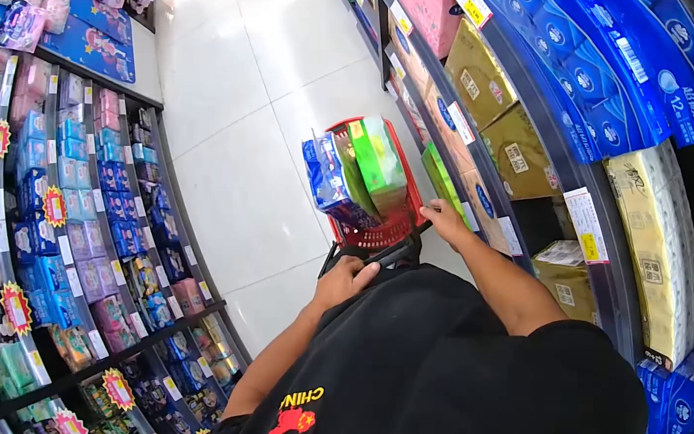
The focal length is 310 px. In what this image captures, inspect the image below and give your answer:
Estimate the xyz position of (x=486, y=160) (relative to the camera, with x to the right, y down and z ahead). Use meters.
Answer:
(0.288, -0.113, 0.577)

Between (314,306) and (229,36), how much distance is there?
5.178 feet

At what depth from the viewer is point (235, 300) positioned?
1.716m

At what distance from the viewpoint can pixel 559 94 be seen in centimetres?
24.9

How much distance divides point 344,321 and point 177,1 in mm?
2328

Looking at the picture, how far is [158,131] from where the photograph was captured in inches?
58.63

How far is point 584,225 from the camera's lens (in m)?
0.284

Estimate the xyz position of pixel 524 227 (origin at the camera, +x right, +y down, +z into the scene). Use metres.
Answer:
(0.536, 0.043, 0.815)

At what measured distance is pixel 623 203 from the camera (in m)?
0.244

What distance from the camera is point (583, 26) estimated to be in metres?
0.151

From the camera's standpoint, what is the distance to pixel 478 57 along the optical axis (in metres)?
0.387

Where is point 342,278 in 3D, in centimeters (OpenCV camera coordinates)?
(-0.8, 11.0, 53.3)

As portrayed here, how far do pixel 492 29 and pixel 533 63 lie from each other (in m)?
0.078

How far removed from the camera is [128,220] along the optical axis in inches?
41.35

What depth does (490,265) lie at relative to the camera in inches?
17.94
